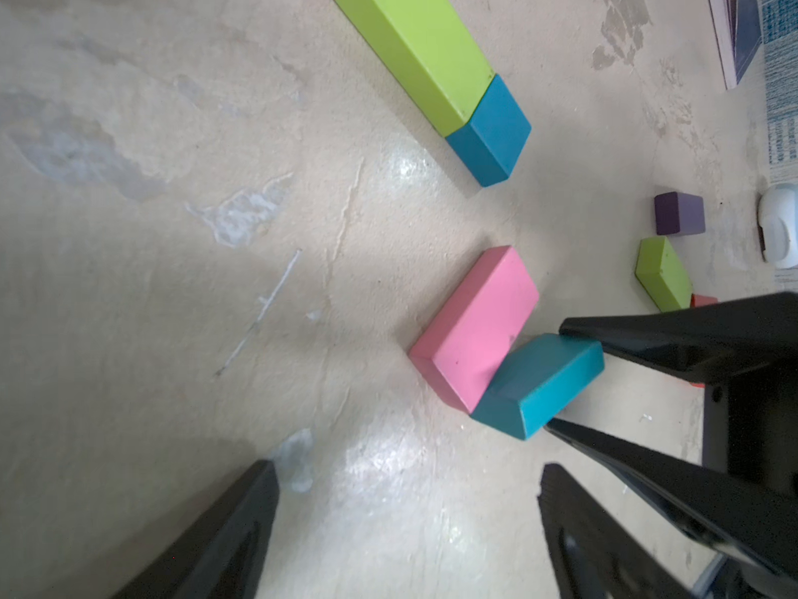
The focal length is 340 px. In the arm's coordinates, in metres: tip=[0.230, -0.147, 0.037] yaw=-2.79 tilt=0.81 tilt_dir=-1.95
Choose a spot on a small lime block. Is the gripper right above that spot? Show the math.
Small lime block: pixel (662, 273)
Where the gripper would land: (378, 457)
Offset right in the picture ≈ 0.208 m
Offset up in the picture ≈ 0.073 m
Picture right, in the arm's axes = (cos(yaw), sin(yaw)) = (cos(-2.79), sin(-2.79)) = (-0.939, -0.344)
Picture up, in the arm's axes = (-sin(yaw), cos(yaw)) = (0.344, -0.939)
Move = offset right × picture right + offset up × picture up = 0.208 × (-0.939, -0.344) + 0.073 × (0.344, -0.939) = (-0.170, -0.140) m
New position = tip + move = (0.230, -0.147) + (-0.170, -0.140) = (0.060, -0.287) m
Length of the move = √((-0.170)² + (-0.140)²) = 0.220 m
Lined up (within 0.02 m)? 0.220 ≥ 0.02, so no
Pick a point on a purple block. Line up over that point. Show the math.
Purple block: pixel (679, 213)
Where the gripper would land: (378, 457)
Offset right in the picture ≈ 0.240 m
Offset up in the picture ≈ 0.117 m
Picture right, in the arm's axes = (cos(yaw), sin(yaw)) = (cos(-2.79), sin(-2.79)) = (-0.939, -0.344)
Picture up, in the arm's axes = (-sin(yaw), cos(yaw)) = (0.344, -0.939)
Move = offset right × picture right + offset up × picture up = 0.240 × (-0.939, -0.344) + 0.117 × (0.344, -0.939) = (-0.185, -0.192) m
New position = tip + move = (0.230, -0.147) + (-0.185, -0.192) = (0.045, -0.339) m
Length of the move = √((-0.185)² + (-0.192)²) = 0.267 m
Lined up already (within 0.02 m)? 0.267 ≥ 0.02, so no
